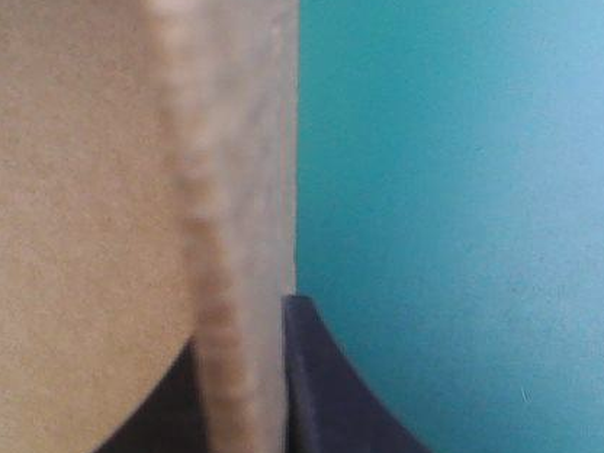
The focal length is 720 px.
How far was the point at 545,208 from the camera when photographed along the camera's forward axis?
17.45 inches

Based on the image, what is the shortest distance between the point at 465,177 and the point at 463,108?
0.051 meters

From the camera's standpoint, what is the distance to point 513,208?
45.0 centimetres

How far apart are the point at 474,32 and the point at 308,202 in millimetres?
165

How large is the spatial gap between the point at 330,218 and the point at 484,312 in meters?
0.117

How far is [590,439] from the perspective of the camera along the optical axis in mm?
398

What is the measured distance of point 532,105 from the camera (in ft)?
1.536

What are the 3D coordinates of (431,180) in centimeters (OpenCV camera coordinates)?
(8.5, -3.0, 47.6)

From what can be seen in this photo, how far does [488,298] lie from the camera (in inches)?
17.26

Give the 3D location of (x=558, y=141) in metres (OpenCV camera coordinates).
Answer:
(0.157, -0.053, 0.454)

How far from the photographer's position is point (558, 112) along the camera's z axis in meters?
0.460

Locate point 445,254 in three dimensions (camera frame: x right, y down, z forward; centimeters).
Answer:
(8.8, 1.7, 45.6)

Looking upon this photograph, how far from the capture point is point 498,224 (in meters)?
0.450

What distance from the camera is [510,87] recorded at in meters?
0.478

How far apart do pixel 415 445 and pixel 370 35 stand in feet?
1.587

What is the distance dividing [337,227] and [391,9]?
0.175m

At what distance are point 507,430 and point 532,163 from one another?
158 millimetres

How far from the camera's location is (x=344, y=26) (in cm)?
54.3
